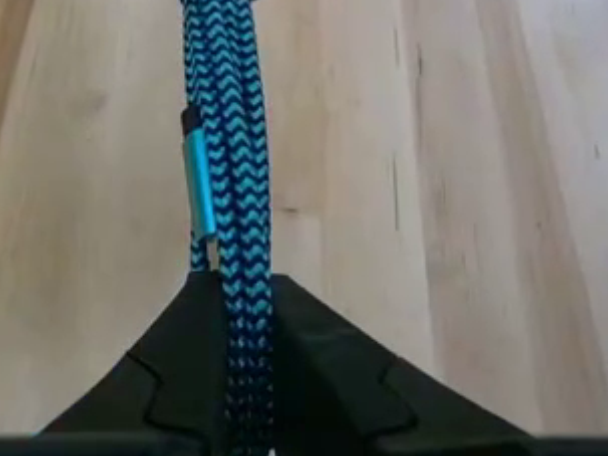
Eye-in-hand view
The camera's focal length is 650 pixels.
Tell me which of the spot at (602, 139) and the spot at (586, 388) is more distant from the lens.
spot at (602, 139)
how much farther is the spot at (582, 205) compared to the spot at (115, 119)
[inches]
2.0
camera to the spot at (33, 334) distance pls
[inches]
9.3
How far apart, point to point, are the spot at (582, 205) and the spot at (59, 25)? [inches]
10.4
